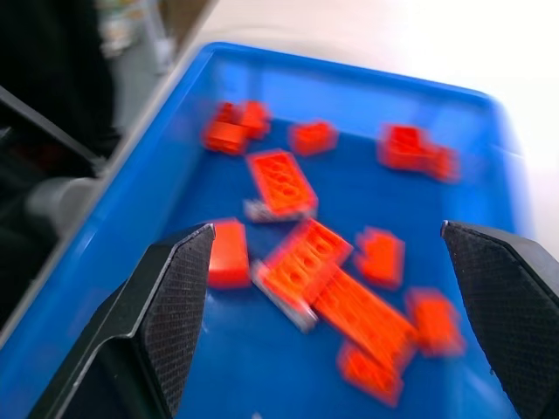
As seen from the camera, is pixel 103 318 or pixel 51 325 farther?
pixel 51 325

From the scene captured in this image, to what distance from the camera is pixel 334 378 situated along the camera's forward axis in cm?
18.9

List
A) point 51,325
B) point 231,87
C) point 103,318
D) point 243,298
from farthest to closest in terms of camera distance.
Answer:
point 231,87, point 243,298, point 51,325, point 103,318

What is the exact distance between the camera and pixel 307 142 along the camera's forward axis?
0.890 ft

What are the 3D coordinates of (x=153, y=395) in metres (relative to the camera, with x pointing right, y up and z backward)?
(-0.023, -0.035, -0.063)

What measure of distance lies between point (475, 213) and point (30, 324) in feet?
0.84

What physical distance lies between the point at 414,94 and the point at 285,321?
0.610ft

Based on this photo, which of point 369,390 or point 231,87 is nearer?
point 369,390

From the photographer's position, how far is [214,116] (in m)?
0.28

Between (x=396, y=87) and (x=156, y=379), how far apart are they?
0.25m

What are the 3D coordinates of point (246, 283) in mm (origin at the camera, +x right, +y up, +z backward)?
(-18, -46, -213)

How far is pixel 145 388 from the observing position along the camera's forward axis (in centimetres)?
6.2

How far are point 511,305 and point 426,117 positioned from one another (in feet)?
0.73

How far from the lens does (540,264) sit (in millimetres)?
67

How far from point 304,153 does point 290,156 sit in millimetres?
12

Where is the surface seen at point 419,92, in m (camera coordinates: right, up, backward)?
(0.105, 0.086, -0.250)

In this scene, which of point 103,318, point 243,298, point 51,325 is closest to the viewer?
point 103,318

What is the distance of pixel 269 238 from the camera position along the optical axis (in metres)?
0.24

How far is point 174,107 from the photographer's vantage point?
0.23 m

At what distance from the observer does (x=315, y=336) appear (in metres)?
0.20

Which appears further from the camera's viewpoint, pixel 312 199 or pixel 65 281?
pixel 312 199

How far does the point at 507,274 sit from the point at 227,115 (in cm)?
25.1

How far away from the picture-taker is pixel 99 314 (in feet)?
0.20
